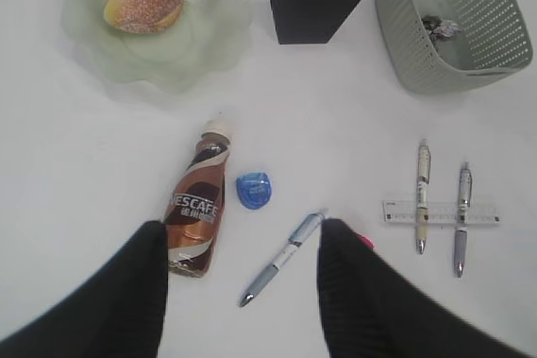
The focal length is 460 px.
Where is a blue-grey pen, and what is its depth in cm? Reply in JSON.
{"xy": [313, 219], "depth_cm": 53.2}
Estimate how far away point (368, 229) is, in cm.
55.0
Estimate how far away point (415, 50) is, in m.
0.576
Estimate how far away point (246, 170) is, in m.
0.543
